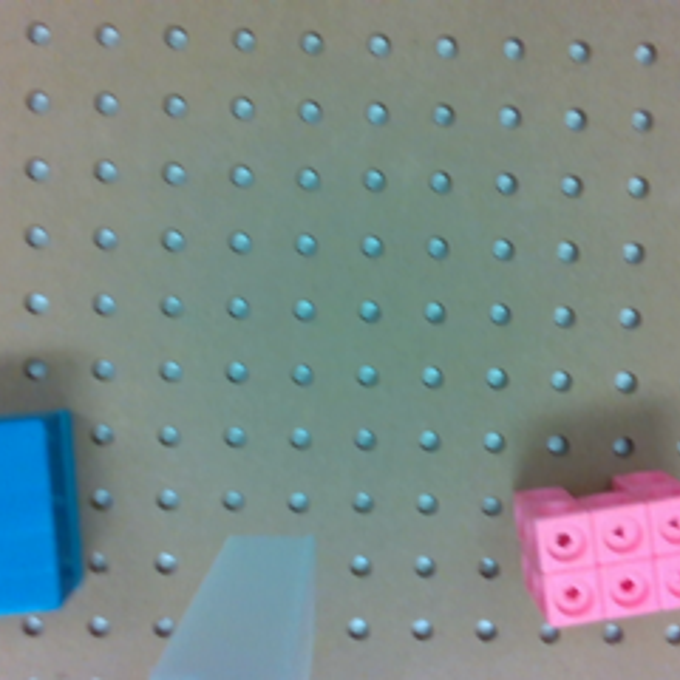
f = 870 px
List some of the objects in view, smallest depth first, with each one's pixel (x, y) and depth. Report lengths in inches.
- pink toy block: [619, 519]; 12.0 in
- pink toy block: [559, 536]; 12.1 in
- pink toy block: [627, 590]; 12.2 in
- pink toy block: [568, 599]; 12.2 in
- pink toy block: [525, 500]; 13.0 in

